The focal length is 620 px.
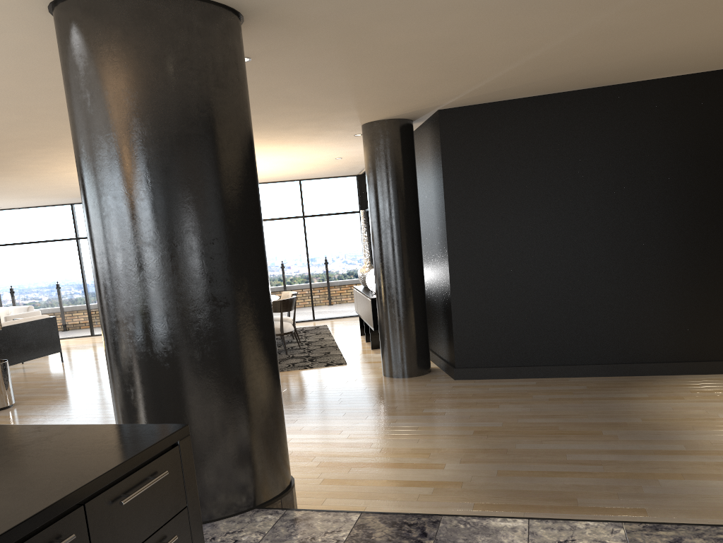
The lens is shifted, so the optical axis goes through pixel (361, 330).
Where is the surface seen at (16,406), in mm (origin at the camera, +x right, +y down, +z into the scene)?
(-3969, 860, 7172)

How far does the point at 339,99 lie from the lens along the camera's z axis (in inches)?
209

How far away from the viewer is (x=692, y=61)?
509 cm

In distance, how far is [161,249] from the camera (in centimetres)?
293

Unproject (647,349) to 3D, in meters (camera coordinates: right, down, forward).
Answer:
(2.75, 0.18, 6.01)

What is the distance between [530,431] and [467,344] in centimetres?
185

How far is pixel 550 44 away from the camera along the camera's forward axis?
4.22m

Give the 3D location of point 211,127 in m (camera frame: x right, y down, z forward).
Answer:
(-0.72, -0.98, 2.99)

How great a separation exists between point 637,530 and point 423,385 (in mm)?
3795

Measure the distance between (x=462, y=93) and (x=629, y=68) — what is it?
137 cm

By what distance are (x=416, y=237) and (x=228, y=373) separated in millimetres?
3971

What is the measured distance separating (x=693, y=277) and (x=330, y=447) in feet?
12.3

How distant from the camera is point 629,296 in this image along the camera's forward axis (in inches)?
235

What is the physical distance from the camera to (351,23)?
345cm

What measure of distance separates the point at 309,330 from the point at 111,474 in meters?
9.47

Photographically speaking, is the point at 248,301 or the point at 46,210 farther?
the point at 46,210

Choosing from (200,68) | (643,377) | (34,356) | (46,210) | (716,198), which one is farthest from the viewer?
(46,210)

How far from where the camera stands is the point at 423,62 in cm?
438

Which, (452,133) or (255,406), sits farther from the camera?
(452,133)

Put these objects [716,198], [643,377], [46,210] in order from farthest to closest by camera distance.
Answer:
[46,210] → [643,377] → [716,198]

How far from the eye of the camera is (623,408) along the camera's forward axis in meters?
5.10

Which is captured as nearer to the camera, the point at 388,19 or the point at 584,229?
the point at 388,19

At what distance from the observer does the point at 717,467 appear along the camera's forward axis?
379 cm
